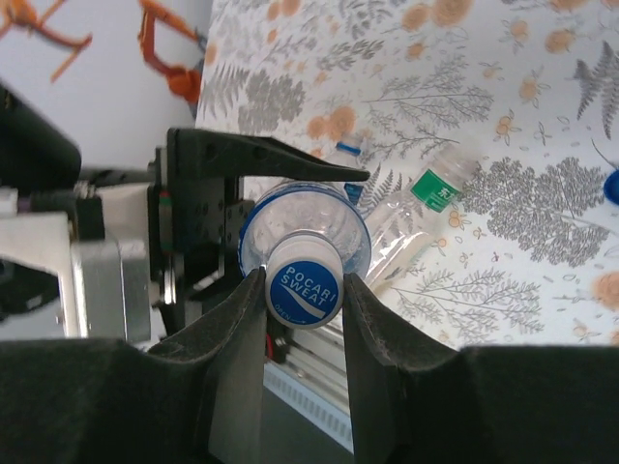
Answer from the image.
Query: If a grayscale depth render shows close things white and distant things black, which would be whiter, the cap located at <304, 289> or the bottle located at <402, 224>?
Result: the cap
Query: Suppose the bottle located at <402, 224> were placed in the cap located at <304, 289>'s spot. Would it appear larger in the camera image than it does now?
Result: yes
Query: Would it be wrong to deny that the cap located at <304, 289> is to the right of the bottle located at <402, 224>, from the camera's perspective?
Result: no
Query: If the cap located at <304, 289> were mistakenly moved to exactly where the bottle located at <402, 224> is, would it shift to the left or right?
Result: right
